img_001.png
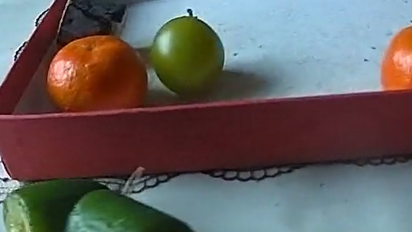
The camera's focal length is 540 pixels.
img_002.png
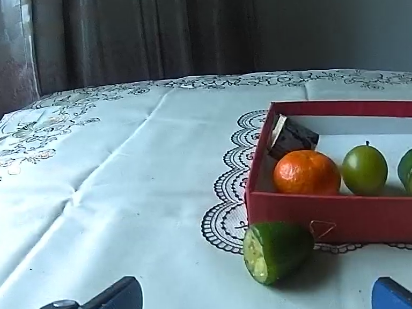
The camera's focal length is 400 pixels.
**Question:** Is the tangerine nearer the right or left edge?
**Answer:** right

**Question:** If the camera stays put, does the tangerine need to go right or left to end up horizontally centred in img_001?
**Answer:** right

